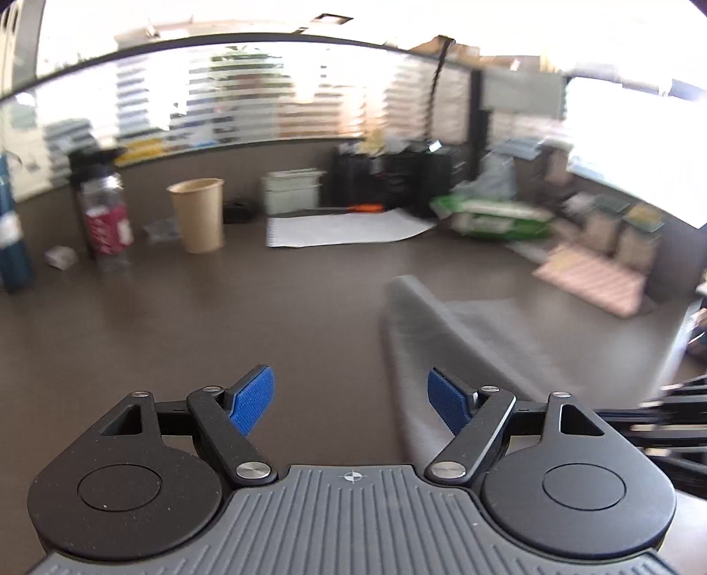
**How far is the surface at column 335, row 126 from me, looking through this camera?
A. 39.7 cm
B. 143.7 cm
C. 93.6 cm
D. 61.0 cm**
D. 61.0 cm

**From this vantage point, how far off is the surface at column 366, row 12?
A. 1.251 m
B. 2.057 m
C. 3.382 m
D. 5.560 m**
C. 3.382 m

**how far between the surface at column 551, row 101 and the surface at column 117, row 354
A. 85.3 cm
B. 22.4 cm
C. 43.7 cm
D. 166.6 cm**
A. 85.3 cm

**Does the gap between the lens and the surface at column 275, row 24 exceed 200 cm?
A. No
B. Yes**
B. Yes

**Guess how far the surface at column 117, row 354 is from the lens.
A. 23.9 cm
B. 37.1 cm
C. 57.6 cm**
A. 23.9 cm

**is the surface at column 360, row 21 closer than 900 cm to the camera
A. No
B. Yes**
B. Yes

